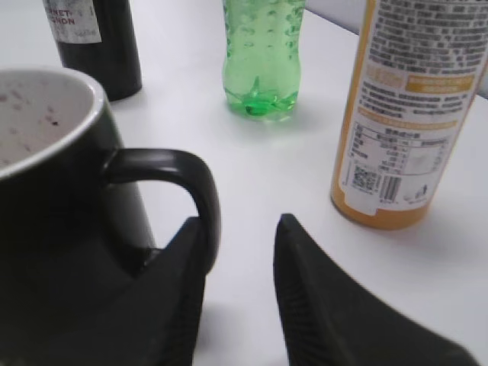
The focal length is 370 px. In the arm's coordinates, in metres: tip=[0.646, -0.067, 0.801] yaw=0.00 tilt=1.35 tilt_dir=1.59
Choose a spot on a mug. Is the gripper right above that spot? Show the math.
Mug: at (77, 243)
Spot straight below the gripper: (249, 323)
Error right in the image ≈ -0.045 m
Error up in the image ≈ -0.009 m, ignoring height (the point only appears above the landing spot because of the viewpoint)
Image right, in the arm's axes = (cos(yaw), sin(yaw)) = (cos(0.00), sin(0.00)) = (1.000, 0.000)
Image up, in the arm's axes = (-sin(yaw), cos(yaw)) = (0.000, 1.000)
Move = error right · image right + error up · image up = -0.045 · (1.000, 0.000) + (-0.009) · (0.000, 1.000) = (-0.045, -0.009) m
New position = tip + move = (0.646, -0.067) + (-0.045, -0.009) = (0.601, -0.076) m
Distance to move = √((-0.045)² + (-0.009)²) = 0.046 m
Lined up (within 0.02 m)? 0.046 ≥ 0.02, so no
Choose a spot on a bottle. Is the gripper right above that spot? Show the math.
Bottle: at (92, 30)
Spot straight below the gripper: (249, 323)
Error right in the image ≈ -0.104 m
Error up in the image ≈ 0.197 m
Image right, in the arm's axes = (cos(yaw), sin(yaw)) = (cos(0.00), sin(0.00)) = (1.000, 0.000)
Image up, in the arm's axes = (-sin(yaw), cos(yaw)) = (0.000, 1.000)
Move = error right · image right + error up · image up = -0.104 · (1.000, 0.000) + 0.197 · (0.000, 1.000) = (-0.104, 0.197) m
New position = tip + move = (0.646, -0.067) + (-0.104, 0.197) = (0.542, 0.130) m
Distance to move = √((-0.104)² + 0.197²) = 0.223 m
Lined up (within 0.02 m)? 0.223 ≥ 0.02, so no
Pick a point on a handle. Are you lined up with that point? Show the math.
Handle: at (131, 165)
Spot straight below the gripper: (249, 323)
Error right in the image ≈ -0.030 m
Error up in the image ≈ 0.007 m
Image right, in the arm's axes = (cos(yaw), sin(yaw)) = (cos(0.00), sin(0.00)) = (1.000, 0.000)
Image up, in the arm's axes = (-sin(yaw), cos(yaw)) = (0.000, 1.000)
Move = error right · image right + error up · image up = -0.030 · (1.000, 0.000) + 0.007 · (0.000, 1.000) = (-0.030, 0.007) m
New position = tip + move = (0.646, -0.067) + (-0.030, 0.007) = (0.616, -0.060) m
Distance to move = √((-0.030)² + 0.007²) = 0.031 m
Lined up (within 0.02 m)? 0.031 ≥ 0.02, so no
